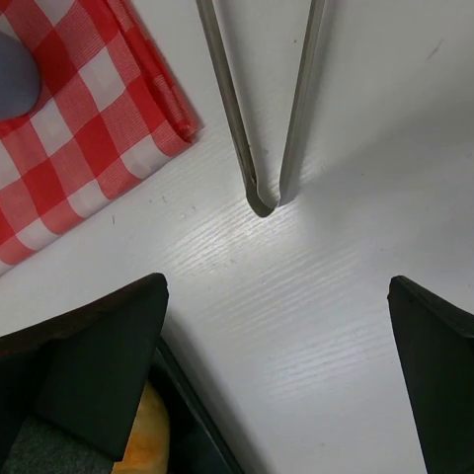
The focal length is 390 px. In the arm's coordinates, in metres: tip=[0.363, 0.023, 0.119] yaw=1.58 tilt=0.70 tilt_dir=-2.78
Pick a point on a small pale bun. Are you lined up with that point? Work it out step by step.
Small pale bun: at (147, 446)
Going straight down, the gripper lands at: (328, 229)
Error right in the image ~ -0.115 m
Error up in the image ~ -0.155 m
Image right, in the arm's axes = (cos(yaw), sin(yaw)) = (cos(1.58), sin(1.58)) = (-0.009, 1.000)
Image up, in the arm's axes = (-sin(yaw), cos(yaw)) = (-1.000, -0.009)
Move = error right * image right + error up * image up = -0.115 * (-0.009, 1.000) + (-0.155) * (-1.000, -0.009) = (0.156, -0.114) m
Goal = tip + move = (0.363, 0.023) + (0.156, -0.114) = (0.519, -0.091) m
Length of the move = sqrt(0.156**2 + (-0.114)**2) = 0.193 m
Lined up (within 0.02 m)? 0.193 >= 0.02, so no
